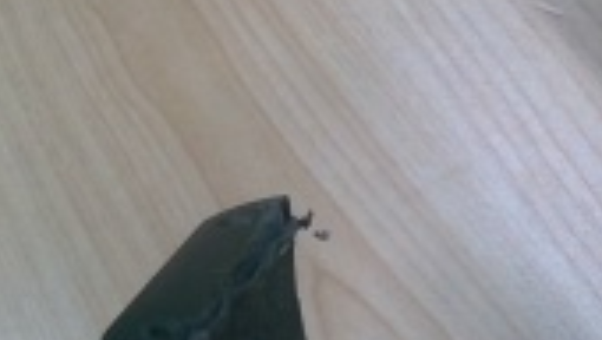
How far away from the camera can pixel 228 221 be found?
3.85 inches

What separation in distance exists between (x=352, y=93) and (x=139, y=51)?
0.184 feet

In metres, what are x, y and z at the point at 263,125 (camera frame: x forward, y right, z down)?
(0.187, -0.008, -0.010)

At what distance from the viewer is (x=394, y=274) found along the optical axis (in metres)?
0.163

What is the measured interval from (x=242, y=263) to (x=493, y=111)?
0.341 ft

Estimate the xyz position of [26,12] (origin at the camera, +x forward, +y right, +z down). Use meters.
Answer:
(0.219, -0.069, -0.040)

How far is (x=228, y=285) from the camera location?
81 millimetres

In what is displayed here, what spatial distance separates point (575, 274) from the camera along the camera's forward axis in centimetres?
15.2

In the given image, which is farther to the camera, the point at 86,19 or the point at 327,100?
the point at 86,19

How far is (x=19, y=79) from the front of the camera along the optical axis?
210mm

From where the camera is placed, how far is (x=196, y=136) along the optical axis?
0.190 meters

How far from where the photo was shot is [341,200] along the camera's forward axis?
17.3 cm

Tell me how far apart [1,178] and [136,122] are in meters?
0.033

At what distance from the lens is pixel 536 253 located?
157mm

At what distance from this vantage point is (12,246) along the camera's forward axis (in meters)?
0.189

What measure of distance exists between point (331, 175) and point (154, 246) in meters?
0.042

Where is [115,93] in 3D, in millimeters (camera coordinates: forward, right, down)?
(201, -43, -18)

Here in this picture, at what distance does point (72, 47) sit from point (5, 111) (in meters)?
0.022

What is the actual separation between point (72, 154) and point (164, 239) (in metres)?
0.034
